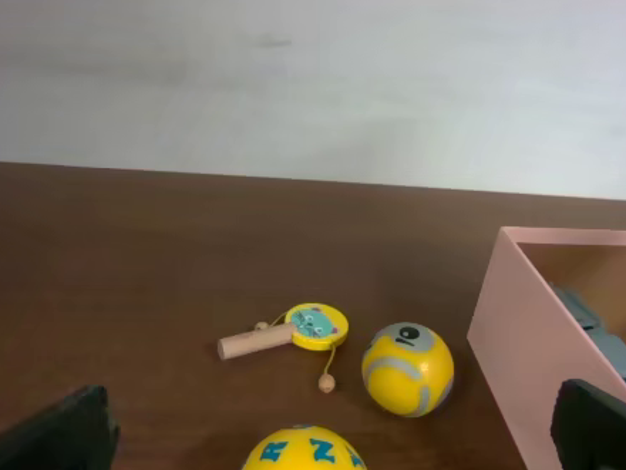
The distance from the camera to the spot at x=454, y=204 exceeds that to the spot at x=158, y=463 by 32.2 centimetres.
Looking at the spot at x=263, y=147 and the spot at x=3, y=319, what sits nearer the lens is the spot at x=3, y=319.
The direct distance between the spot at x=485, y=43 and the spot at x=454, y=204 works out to 19.5 centimetres.
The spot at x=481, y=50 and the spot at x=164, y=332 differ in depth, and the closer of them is the spot at x=164, y=332.
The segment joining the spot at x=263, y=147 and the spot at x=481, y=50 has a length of 29.0 centimetres.
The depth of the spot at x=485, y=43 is 53.9 centimetres.
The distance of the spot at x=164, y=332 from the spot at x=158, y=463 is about 11.0 centimetres.
